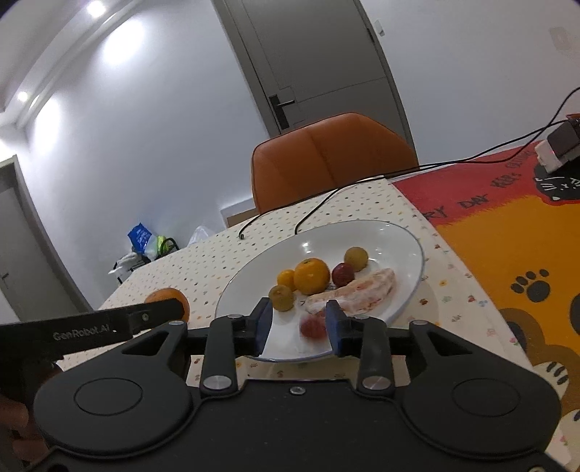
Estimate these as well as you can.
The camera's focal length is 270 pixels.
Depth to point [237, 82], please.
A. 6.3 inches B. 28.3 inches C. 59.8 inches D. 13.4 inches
C
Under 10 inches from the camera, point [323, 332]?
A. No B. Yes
B
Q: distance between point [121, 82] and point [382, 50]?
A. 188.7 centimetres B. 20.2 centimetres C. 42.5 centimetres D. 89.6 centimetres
A
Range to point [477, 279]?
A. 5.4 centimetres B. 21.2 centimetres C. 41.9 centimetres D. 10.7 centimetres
B
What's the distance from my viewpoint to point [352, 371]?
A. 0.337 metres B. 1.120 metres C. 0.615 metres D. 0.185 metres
D
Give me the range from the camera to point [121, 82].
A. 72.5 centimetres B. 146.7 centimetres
B
